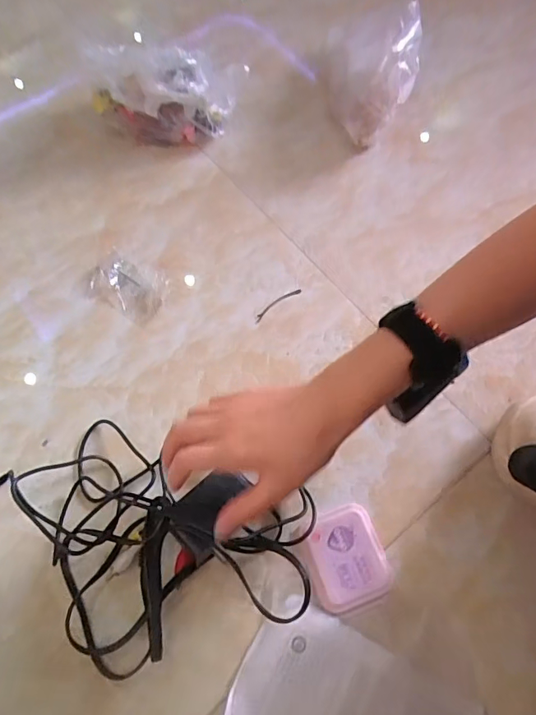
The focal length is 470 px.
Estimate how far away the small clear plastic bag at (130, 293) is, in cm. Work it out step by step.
Opposite edges: (90, 269), (159, 309)
True size ≈ 8.3 cm
Size in the image = √((159 - 90)² + (309 - 269)²) = 80 px
Distance = focal length × true size / size in the image = 470 × 8.3 / 80 = 48.8 cm
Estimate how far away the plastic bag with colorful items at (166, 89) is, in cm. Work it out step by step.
Opposite edges: (92, 99), (231, 99)
True size ≈ 16.0 cm
Size in the image = 231 - 92 = 139 px
Distance = focal length × true size / size in the image = 470 × 16.0 / 139 = 54.1 cm
